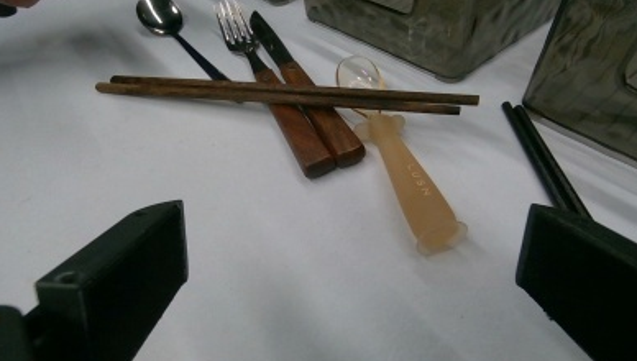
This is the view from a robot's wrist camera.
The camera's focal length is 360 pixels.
Tell me how far it is between the spot at [140, 27] and the translucent spoon at [411, 182]. Give it in cm. Round it.

31cm

How far away from the viewer does the spot at [444, 329] sit (cm)? Round it.

13cm

Depth of the translucent spoon at [411, 182] from the viewer (cm)? Round it.

15cm

Which one's nearer, the spot at [284, 350] or the spot at [339, 227]?

the spot at [284, 350]

